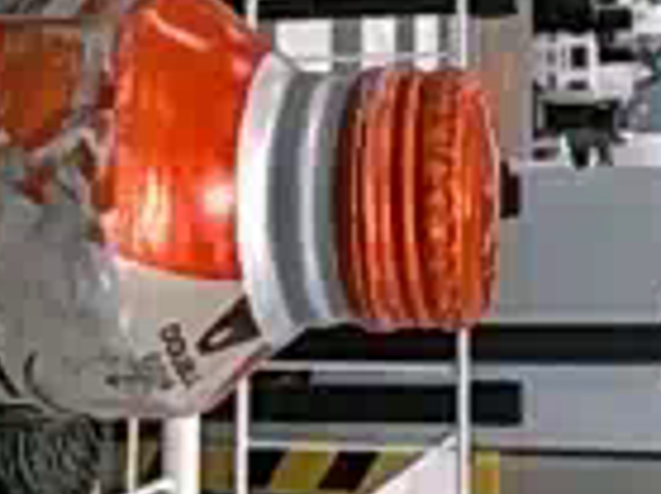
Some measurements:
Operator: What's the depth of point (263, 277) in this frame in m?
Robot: approximately 0.14 metres
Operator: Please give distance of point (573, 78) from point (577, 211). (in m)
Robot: approximately 6.02 metres
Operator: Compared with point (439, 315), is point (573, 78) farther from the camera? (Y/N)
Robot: Y
